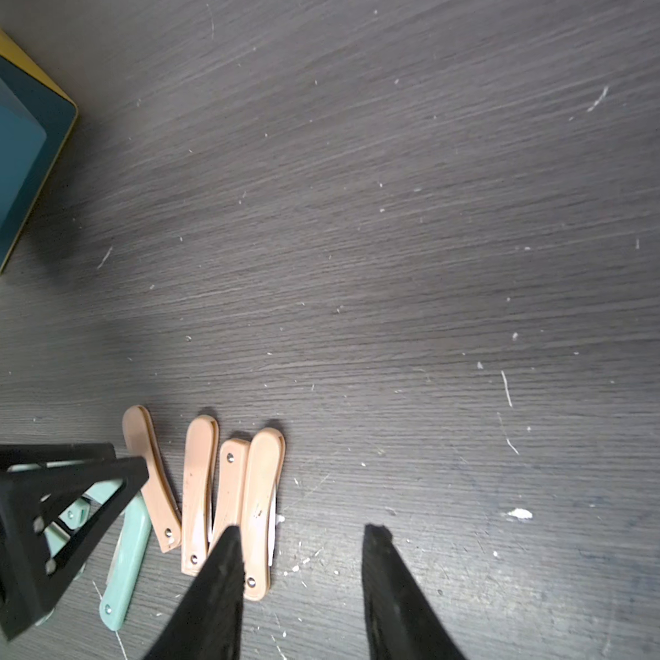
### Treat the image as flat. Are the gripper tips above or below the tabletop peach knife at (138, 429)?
below

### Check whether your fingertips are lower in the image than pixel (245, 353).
yes

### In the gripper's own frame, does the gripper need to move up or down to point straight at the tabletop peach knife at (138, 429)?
down

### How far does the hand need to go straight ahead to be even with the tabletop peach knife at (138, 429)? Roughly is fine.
6 inches

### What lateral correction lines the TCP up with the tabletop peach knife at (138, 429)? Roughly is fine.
5 inches left

